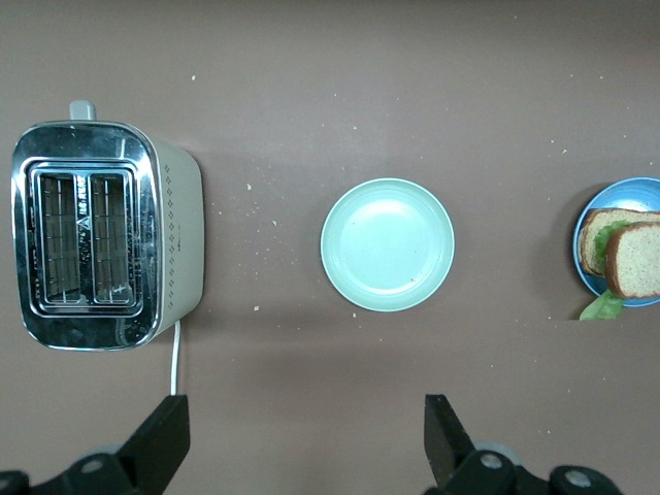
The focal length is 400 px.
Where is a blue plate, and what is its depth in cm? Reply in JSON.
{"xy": [388, 232], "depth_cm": 60.6}
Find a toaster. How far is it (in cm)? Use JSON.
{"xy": [106, 196], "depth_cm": 43.9}
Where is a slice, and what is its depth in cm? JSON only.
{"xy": [633, 246], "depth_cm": 55.1}
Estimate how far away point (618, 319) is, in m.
0.64
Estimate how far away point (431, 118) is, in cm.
59.8
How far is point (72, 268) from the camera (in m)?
0.45
